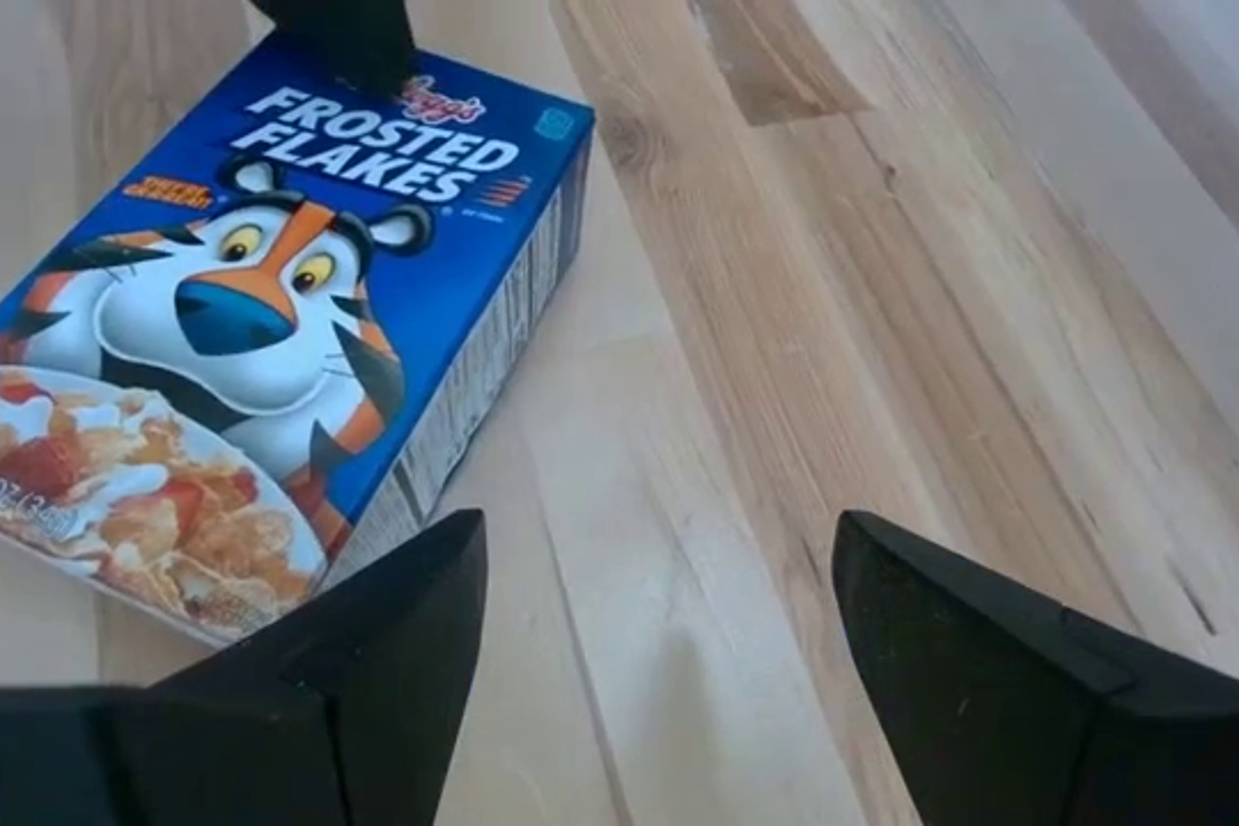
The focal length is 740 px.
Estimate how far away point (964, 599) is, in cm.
7.6
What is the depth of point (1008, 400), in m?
0.18
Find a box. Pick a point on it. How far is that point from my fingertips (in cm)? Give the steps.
Where the fingertips would meet: pixel (668, 543), depth ≈ 10.9 cm
Box: pixel (200, 414), depth ≈ 11.8 cm
Ahead = object depth - fingertip depth = 11.8 - 10.9 = 0.9 cm
Right of the fingertips ≈ -7.4 cm
Down from the fingertips ≈ -1.9 cm
Straight-line distance = √(ahead² + right² + down²) = √(0.9² + (-7.4)² + (-1.9)²) = 7.7 cm
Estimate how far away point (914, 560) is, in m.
0.09
